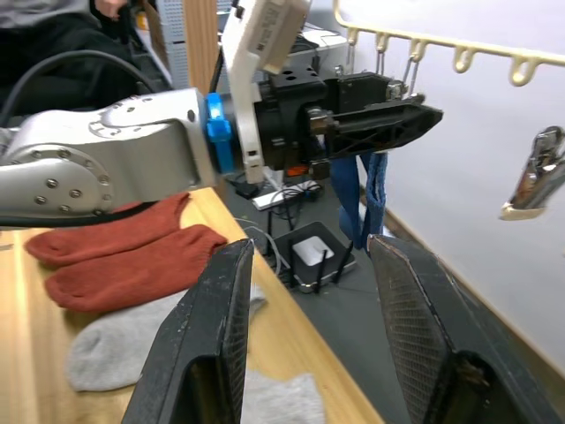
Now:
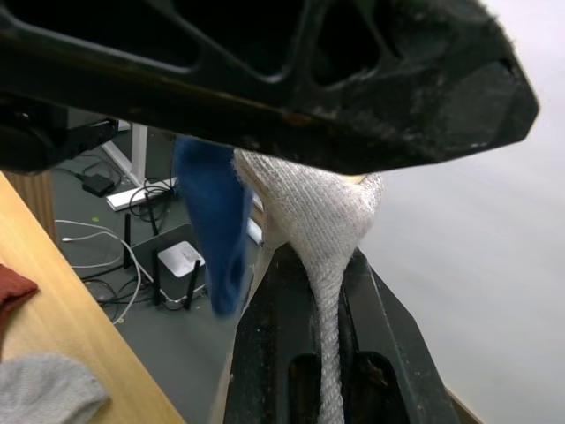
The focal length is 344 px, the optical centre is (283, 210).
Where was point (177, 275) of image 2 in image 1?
[309, 264]
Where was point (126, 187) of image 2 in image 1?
[268, 191]
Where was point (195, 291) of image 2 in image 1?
[323, 279]
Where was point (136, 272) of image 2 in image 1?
[276, 260]
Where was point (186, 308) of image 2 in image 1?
[316, 293]
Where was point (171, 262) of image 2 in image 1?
[304, 253]
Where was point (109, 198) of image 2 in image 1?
[255, 200]
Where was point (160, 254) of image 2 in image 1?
[294, 246]
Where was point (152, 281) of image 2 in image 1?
[288, 267]
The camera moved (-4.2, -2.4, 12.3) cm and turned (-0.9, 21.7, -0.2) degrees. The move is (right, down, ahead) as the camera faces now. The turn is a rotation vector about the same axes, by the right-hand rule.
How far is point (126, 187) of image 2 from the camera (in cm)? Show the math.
Same point in image 1: (268, 191)
Lens distortion: small
With the camera's turn undone = (268, 191) rotated by (0.9, -21.7, 0.2) degrees = (128, 183)
Shift in y = 183 − 187 = -4 px, too small to triangulate
Estimated depth ≈ 120.4 cm
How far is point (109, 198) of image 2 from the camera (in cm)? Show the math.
Same point in image 1: (255, 200)
Lens distortion: small
With the camera's turn undone = (255, 200) rotated by (0.9, -21.7, 0.2) degrees = (113, 193)
Shift in y = 193 − 198 = -5 px, too small to triangulate
Estimated depth ≈ 112.1 cm
